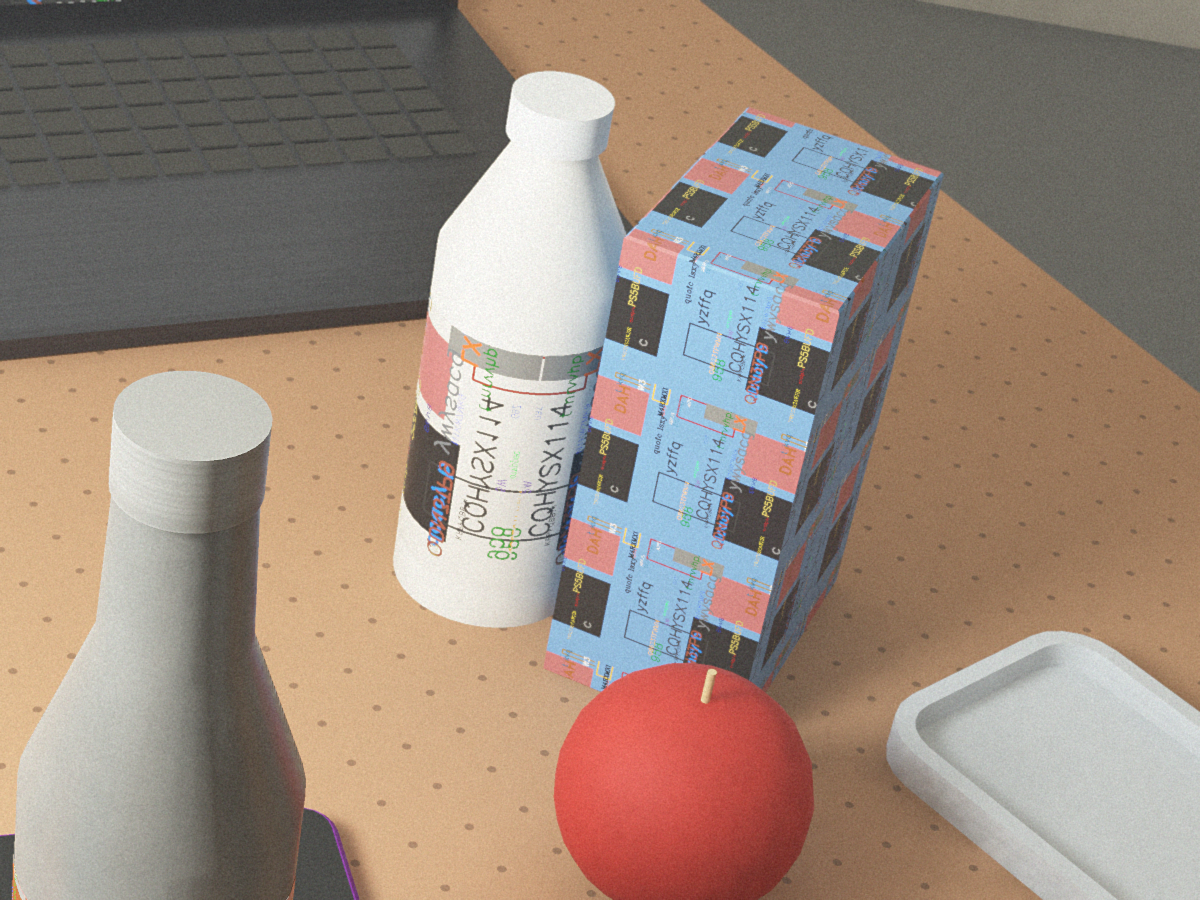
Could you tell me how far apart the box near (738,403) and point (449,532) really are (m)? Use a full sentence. The distance of the box near (738,403) from point (449,532) is about 0.120 m.
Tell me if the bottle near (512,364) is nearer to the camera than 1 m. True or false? true
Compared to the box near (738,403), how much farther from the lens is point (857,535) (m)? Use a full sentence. The depth of point (857,535) exceeds that of the box near (738,403) by 0.164 m.
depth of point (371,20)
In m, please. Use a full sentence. In camera coordinates, point (371,20) has a depth of 1.138 m.
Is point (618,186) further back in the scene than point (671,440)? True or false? true
